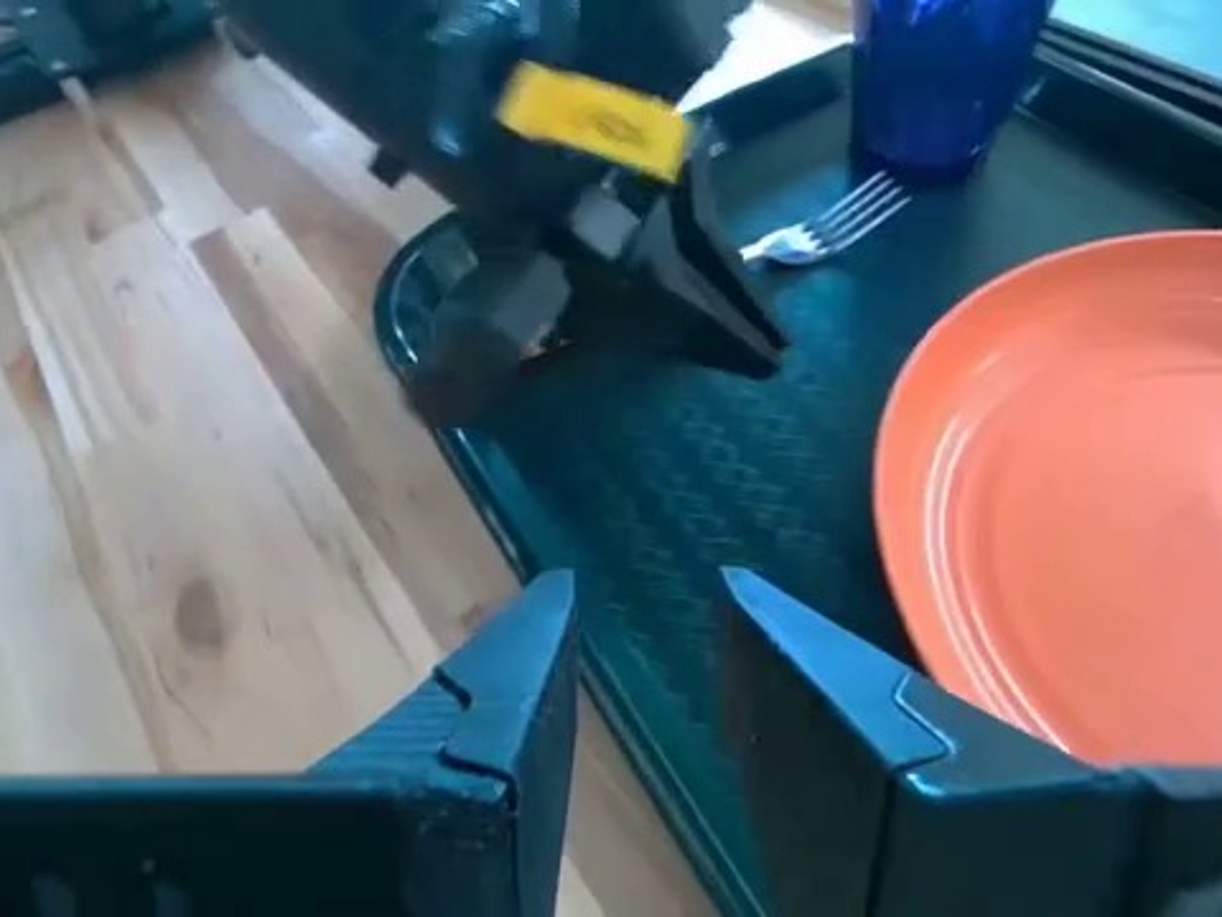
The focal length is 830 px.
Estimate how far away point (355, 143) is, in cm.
47.4
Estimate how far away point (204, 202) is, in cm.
45.7
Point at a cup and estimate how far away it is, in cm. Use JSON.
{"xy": [943, 49], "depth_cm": 34.1}
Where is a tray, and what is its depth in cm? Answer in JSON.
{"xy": [647, 469], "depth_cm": 31.1}
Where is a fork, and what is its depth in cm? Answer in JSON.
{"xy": [810, 240], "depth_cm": 37.3}
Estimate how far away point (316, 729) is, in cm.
26.7
